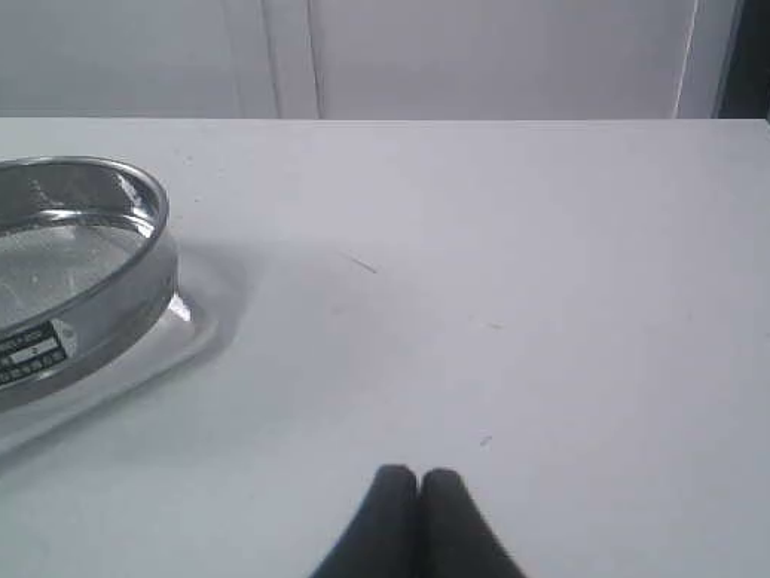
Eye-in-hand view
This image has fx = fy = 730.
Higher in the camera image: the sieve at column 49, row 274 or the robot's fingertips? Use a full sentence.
The sieve at column 49, row 274 is higher in the camera image.
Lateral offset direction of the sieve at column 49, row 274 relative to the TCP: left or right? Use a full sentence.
With the gripper as reference, the sieve at column 49, row 274 sits to the left.
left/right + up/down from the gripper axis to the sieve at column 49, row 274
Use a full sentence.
To center the sieve at column 49, row 274 on the tool axis, the gripper moves 23.3 centimetres left and 6.6 centimetres down.
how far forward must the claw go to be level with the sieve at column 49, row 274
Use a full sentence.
Only counting the approach direction, the sieve at column 49, row 274 is forward of the fingertip plane by 35.8 centimetres.
